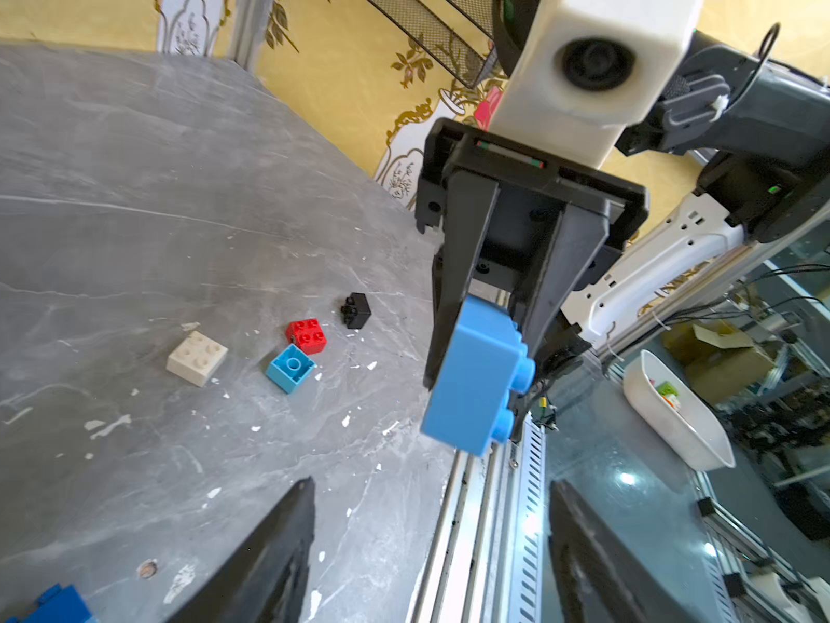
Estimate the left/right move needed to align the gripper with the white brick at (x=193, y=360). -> left by 19.7 cm
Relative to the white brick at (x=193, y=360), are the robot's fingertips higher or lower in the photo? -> lower
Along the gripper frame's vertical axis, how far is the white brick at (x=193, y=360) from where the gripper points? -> down by 8.6 cm
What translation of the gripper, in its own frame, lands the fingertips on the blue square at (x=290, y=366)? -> left by 13.5 cm, down by 12.3 cm, forward by 22.0 cm
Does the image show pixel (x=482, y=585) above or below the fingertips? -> below
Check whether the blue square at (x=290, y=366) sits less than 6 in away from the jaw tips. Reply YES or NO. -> NO
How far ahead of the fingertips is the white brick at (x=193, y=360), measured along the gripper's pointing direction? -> about 18.0 cm
